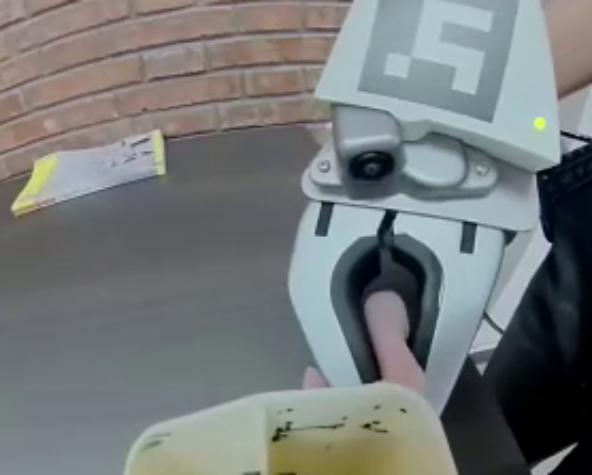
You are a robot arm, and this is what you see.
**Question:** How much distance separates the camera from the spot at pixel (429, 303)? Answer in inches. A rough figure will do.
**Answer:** about 5 in

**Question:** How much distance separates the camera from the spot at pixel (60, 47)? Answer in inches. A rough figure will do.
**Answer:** about 20 in

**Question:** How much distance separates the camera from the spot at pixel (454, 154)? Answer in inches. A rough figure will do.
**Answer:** about 5 in

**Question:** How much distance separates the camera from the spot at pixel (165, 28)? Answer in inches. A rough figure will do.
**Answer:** about 21 in

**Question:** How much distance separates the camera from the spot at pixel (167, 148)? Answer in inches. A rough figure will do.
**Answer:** about 23 in

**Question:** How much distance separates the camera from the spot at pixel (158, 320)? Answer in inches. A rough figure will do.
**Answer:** about 10 in

